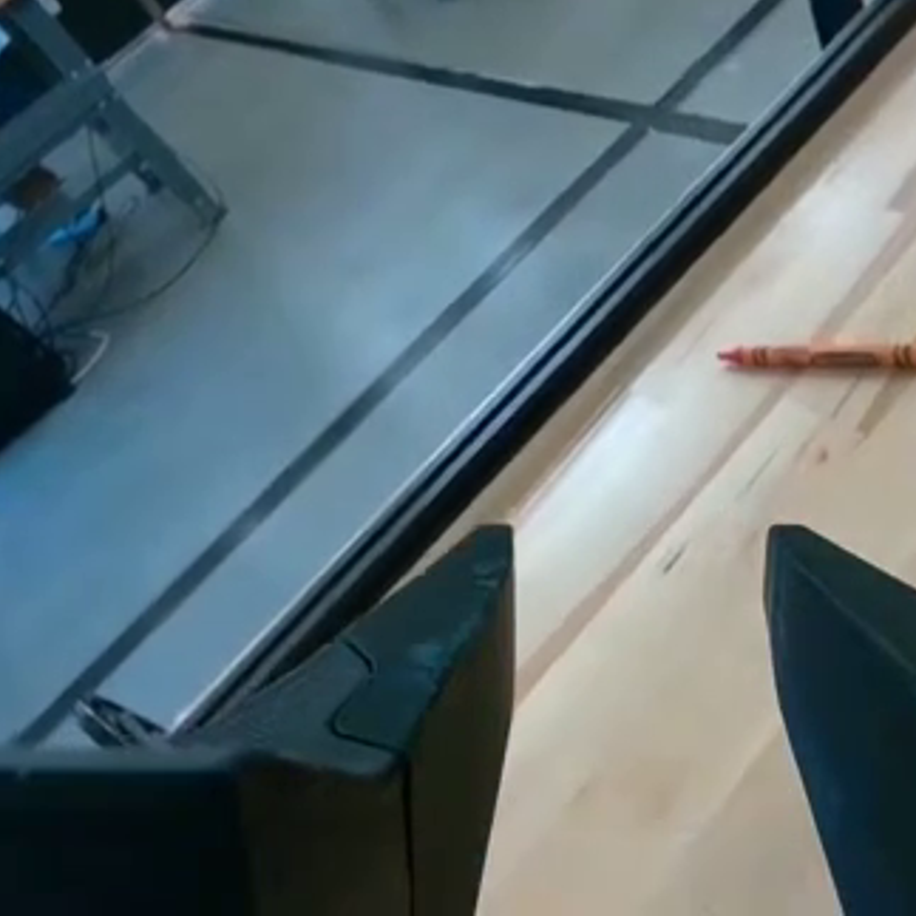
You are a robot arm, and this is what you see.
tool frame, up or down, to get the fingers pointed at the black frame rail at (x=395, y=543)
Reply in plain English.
Shift down.

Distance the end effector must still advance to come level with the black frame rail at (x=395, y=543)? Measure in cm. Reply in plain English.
About 27.7 cm, forward only.

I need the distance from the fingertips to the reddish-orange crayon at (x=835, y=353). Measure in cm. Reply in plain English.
30.6 cm in a straight line.

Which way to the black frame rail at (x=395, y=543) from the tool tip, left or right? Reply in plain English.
Pretty sure it's left.

